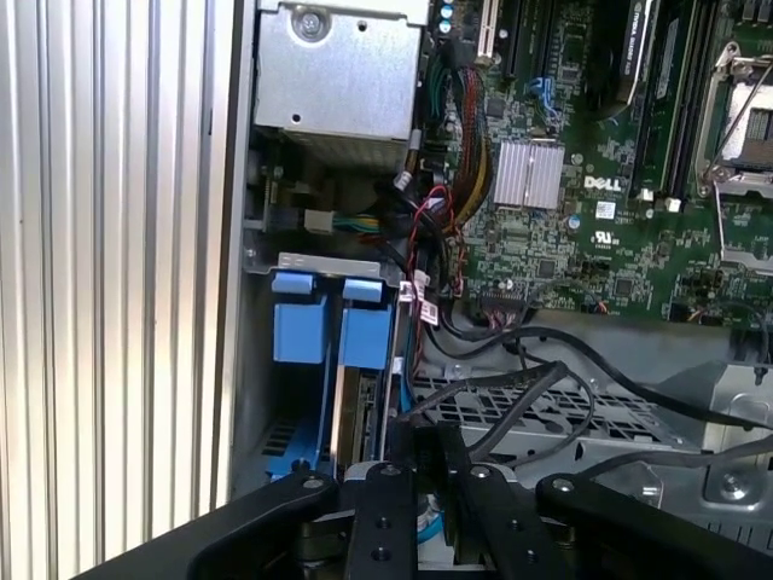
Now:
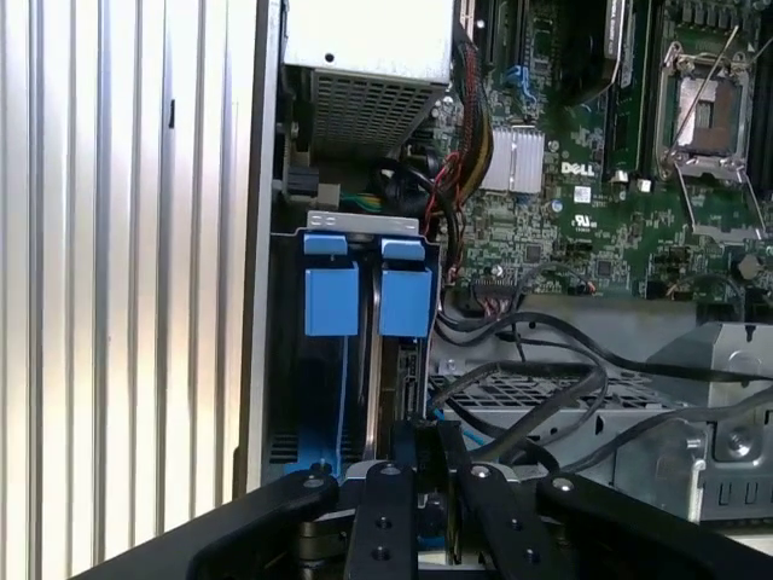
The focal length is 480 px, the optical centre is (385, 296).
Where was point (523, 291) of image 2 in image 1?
[533, 306]
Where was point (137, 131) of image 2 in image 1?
[178, 140]
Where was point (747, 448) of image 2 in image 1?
[743, 492]
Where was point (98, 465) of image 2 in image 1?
[143, 428]
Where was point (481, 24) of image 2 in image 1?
[504, 35]
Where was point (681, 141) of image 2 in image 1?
[727, 155]
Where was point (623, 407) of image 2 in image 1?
[609, 436]
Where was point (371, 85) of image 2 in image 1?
[340, 137]
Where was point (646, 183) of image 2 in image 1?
[676, 202]
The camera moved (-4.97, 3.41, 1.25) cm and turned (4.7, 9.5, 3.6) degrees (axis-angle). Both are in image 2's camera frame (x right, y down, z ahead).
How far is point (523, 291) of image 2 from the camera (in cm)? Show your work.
Match in image 1: (533, 306)
Lens distortion: small
Corrected for the turn = (533, 306) rotated by (-4.7, -9.5, -3.6) degrees = (451, 338)
Disparity in x = 451 − 523 = -72 px
Pixels from centre = 451 − 385 = 66 px
Depth = (focal length × move right − pixels from centre × move ahead) / disparity = (480 × (-4.97) − 66 × 1.25) / (-72) = (-2385.6 − 82.5) / (-72) = -2468.1 / (-72) = 34.3 cm
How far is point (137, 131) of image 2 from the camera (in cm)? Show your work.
Match in image 1: (178, 140)
Lens distortion: small
Corrected for the turn = (178, 140) rotated by (-4.7, -9.5, -3.6) degrees = (72, 187)
Disparity in x = 72 − 137 = -65 px
Pixels from centre = 72 − 385 = -313 px
Depth = (focal length × move right − pixels from centre × move ahead) / disparity = (480 × (-4.97) − (-313) × 1.25) / (-65) = (-2385.6 − (-391.25)) / (-65) = -1994.35 / (-65) = 30.7 cm
